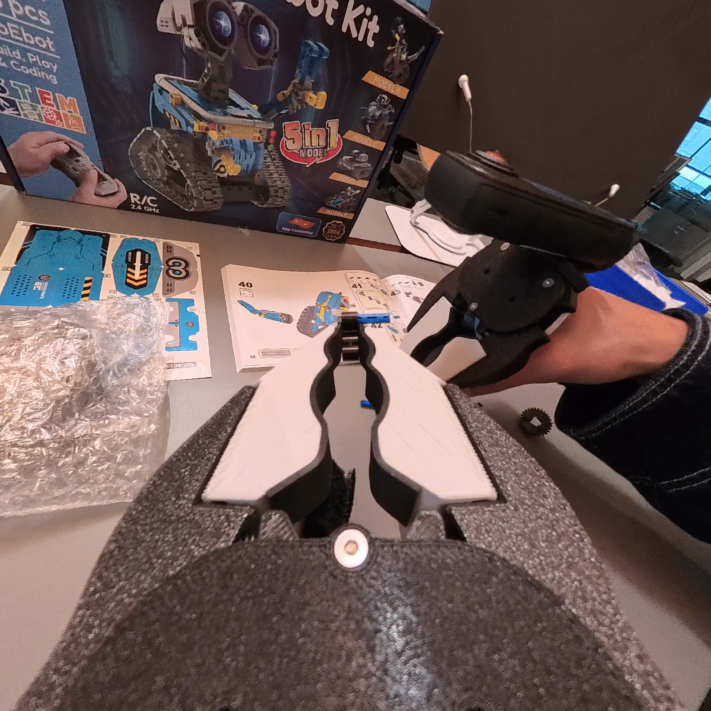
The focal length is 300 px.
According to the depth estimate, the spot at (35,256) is 9.0 in from the camera.
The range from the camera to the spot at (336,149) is 12.0 in.
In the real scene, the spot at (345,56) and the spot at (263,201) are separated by 5.8 in, point to point.
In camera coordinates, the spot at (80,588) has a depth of 5.2 in.
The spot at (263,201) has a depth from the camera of 13.0 in.
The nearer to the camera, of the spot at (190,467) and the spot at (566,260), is the spot at (190,467).
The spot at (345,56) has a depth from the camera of 9.7 in.
